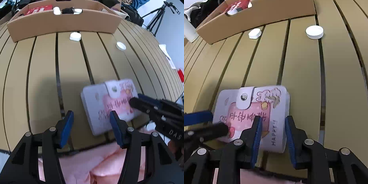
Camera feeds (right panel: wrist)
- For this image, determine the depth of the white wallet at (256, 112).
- The white wallet at (256, 112) is at a depth of 13.3 cm.
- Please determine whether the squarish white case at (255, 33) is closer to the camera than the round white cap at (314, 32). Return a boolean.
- False
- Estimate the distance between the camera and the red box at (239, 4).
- The red box at (239, 4) lies at roughly 32.2 cm from the camera.
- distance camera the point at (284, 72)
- Along the camera's viewing axis, the point at (284, 72) is 16.9 cm out.
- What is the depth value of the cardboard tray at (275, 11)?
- Seen from the camera, the cardboard tray at (275, 11) lies at a depth of 20.9 cm.
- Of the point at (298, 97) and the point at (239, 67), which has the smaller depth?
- Of the point at (239, 67) and the point at (298, 97), the one nearer the lens is the point at (298, 97).
